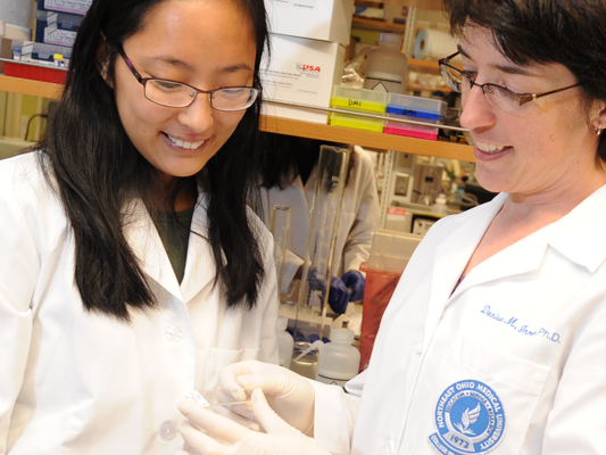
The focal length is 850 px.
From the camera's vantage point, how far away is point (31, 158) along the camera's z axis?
122 centimetres

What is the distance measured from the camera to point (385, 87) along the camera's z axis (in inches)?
68.3

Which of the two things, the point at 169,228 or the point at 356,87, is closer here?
the point at 169,228

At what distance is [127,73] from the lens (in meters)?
1.16

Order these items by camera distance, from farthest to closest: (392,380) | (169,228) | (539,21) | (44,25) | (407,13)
(407,13), (44,25), (169,228), (392,380), (539,21)

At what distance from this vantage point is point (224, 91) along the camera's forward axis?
118 cm

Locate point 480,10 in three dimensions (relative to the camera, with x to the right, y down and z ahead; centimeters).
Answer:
(20, -24, 95)

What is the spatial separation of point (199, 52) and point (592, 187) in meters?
0.54

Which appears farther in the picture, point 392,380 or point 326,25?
point 326,25

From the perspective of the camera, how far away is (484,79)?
0.98m

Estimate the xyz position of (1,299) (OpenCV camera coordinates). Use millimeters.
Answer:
(-389, 93, 1118)

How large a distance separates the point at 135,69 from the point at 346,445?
0.61 m

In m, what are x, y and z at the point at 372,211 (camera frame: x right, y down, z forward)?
(0.21, -0.05, 2.53)

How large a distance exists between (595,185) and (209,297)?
587mm

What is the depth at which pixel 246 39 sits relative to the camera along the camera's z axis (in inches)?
46.9

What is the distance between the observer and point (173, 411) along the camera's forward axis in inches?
48.8

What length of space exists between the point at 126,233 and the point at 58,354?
19cm

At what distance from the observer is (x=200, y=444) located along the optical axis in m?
1.07

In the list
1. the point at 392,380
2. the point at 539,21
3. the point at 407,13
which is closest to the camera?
the point at 539,21

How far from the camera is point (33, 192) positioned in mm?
1175

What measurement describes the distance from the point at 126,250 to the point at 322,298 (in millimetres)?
709

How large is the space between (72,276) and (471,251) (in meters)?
0.54
